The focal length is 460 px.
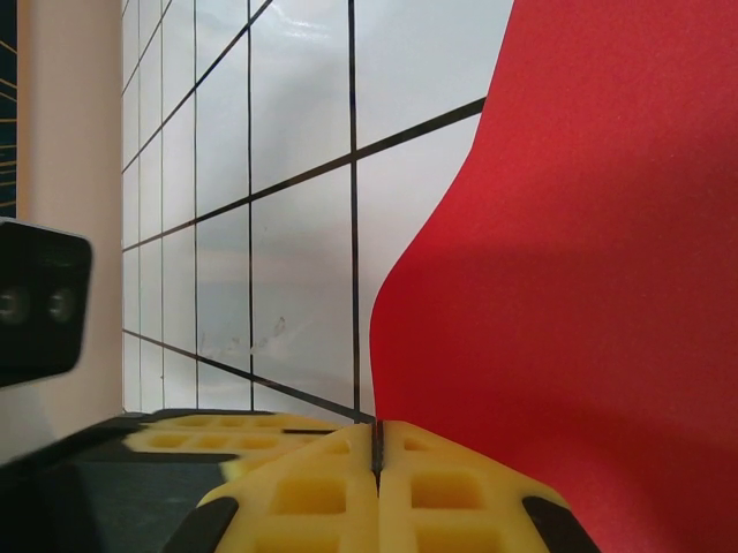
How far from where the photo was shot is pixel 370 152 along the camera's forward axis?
6.63 inches

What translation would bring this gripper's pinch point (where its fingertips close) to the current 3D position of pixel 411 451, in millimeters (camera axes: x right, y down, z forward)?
(5, -5, -15)

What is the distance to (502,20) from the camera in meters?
0.122

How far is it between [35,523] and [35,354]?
0.042m

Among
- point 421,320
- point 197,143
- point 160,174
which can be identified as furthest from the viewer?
point 160,174

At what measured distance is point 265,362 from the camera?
240mm

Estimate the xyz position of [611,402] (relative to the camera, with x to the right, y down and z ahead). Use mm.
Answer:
(52, 26, 96)

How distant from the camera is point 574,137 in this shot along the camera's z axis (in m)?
0.103

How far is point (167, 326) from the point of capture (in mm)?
399

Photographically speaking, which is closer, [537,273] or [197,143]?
[537,273]

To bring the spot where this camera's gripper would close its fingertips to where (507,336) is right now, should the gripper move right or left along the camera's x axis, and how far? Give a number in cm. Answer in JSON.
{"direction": "right", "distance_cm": 3.4}

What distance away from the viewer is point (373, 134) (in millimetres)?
167

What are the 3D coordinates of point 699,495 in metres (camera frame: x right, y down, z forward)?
(0.062, 0.040, 0.085)

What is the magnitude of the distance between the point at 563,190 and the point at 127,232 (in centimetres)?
56.3

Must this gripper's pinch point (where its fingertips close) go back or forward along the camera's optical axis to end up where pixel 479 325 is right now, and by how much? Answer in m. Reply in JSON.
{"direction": "forward", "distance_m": 0.032}

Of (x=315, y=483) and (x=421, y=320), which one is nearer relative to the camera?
(x=315, y=483)

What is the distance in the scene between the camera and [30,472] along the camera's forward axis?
0.353 feet

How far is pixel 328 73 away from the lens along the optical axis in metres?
0.191

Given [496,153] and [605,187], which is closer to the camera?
[605,187]

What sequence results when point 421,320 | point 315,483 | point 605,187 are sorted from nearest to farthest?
point 315,483 < point 605,187 < point 421,320

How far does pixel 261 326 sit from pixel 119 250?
44.6 centimetres

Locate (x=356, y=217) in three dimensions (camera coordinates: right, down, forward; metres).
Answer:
(-0.004, -0.025, 0.175)

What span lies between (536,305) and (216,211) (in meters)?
0.242

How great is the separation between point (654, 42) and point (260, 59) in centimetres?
20.8

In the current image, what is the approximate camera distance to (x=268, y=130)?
23.7cm

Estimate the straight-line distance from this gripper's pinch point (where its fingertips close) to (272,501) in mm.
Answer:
34

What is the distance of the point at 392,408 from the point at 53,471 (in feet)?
0.307
